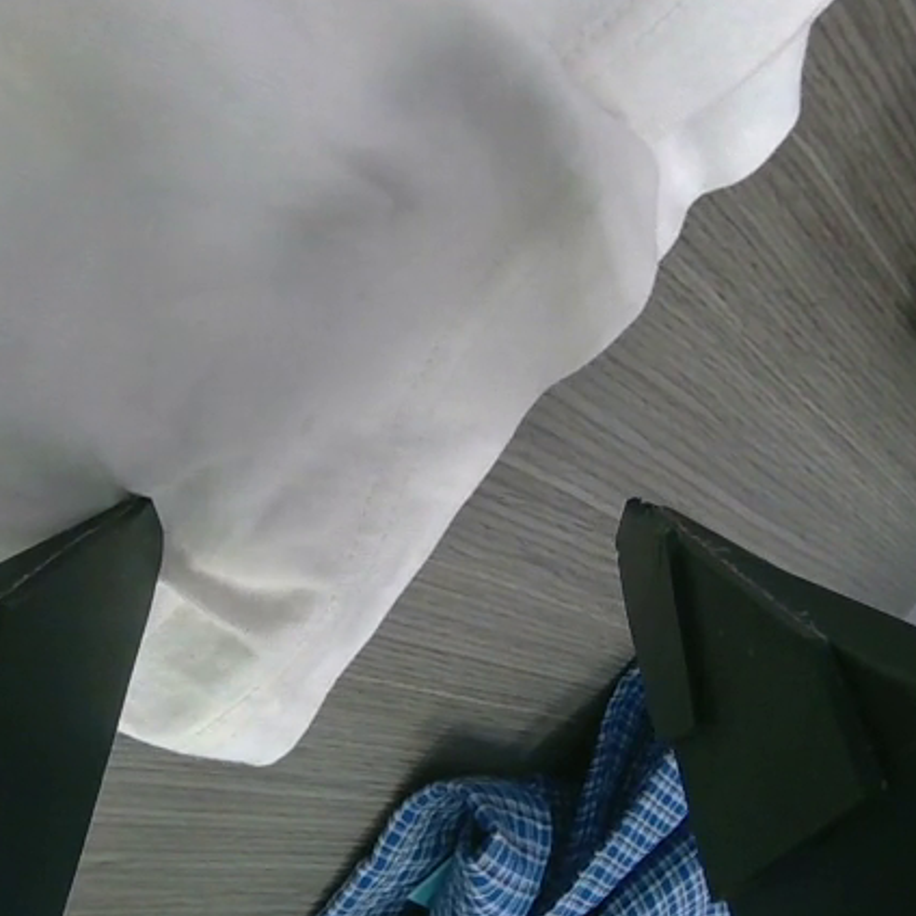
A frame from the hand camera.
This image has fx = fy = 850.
Which side of centre would the white t-shirt @ (225, 214) appear on in a copy of this photo wrongly mirrored left-to-right once, right or left? Format: JSON Answer: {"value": "right"}
In photo terms, if a rope tied to the white t-shirt @ (225, 214) is pulled leftwards, does the white t-shirt @ (225, 214) move toward the centre or away from the centre? Format: JSON Answer: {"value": "away from the centre"}
